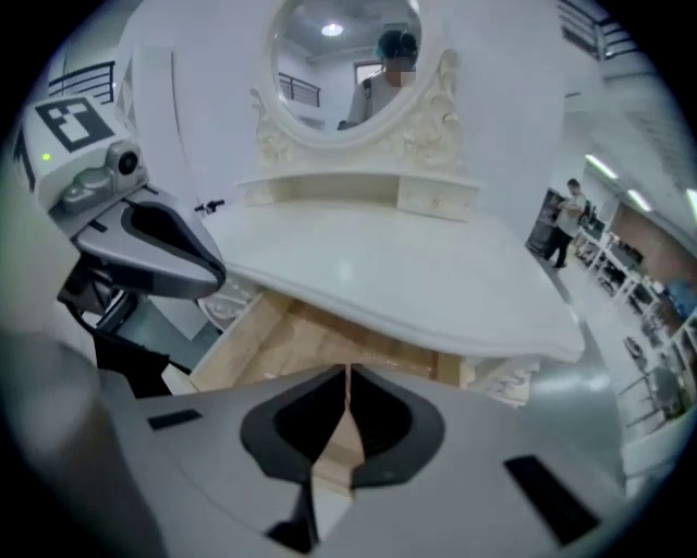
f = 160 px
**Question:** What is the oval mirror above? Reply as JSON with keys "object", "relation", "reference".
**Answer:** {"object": "oval mirror", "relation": "above", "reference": "white tabletop"}

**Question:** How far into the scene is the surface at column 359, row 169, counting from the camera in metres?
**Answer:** 0.332m

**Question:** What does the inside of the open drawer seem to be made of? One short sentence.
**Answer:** It seems to be made of light wood.

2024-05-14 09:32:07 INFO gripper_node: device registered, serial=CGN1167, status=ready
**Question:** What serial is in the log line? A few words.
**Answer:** Serial CGN1167

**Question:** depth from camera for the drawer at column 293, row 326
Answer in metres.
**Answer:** 0.298m

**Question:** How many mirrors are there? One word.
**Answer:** One

